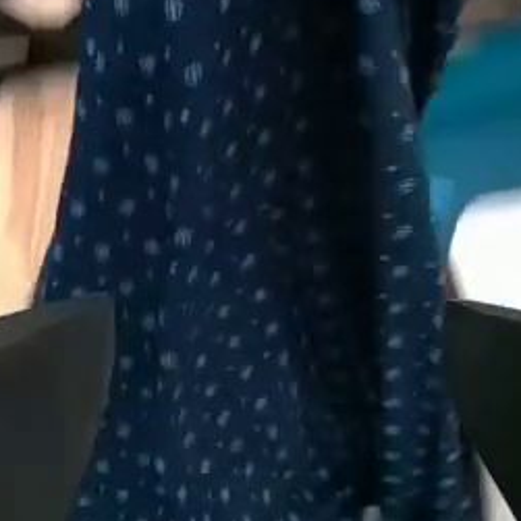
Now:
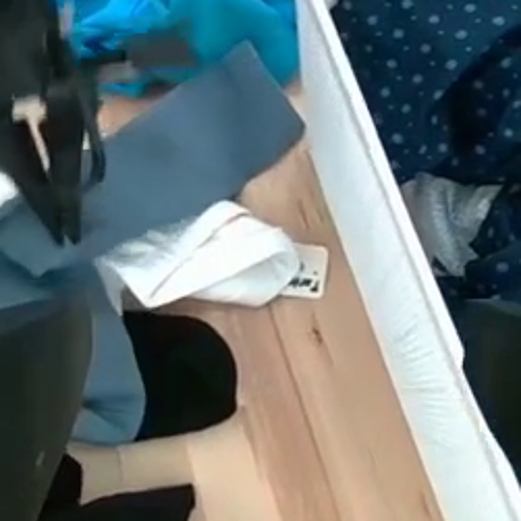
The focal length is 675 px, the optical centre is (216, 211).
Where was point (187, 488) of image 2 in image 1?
out of view
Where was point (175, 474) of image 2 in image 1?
out of view
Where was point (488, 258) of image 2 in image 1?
out of view
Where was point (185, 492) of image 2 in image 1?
out of view
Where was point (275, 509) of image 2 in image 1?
out of view
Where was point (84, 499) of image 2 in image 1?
out of view
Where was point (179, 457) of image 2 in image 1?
out of view
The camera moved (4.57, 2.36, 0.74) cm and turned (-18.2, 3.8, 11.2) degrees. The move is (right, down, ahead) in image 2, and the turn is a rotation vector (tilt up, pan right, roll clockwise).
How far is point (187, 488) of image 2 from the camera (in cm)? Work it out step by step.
Same point in image 1: out of view, so can't triangulate
Depth by eye: about 41.8 cm
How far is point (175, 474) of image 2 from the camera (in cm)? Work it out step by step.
Same point in image 1: out of view, so can't triangulate
Depth by eye: about 42.4 cm
